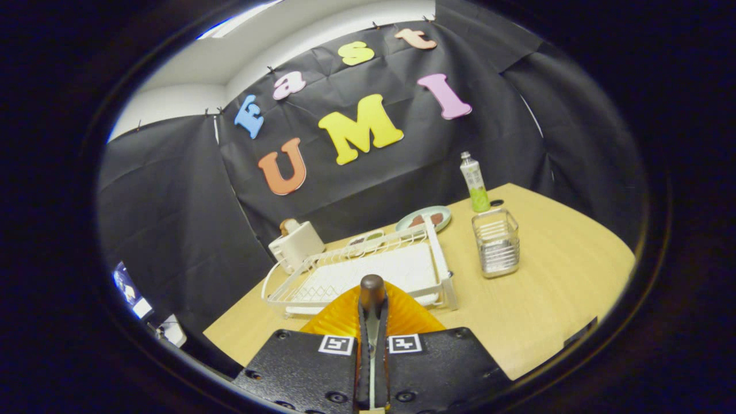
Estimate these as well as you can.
> What distance is the green bottle from the camera at? Round it.
49 centimetres
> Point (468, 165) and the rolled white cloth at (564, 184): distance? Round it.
Can't see any rolled white cloth
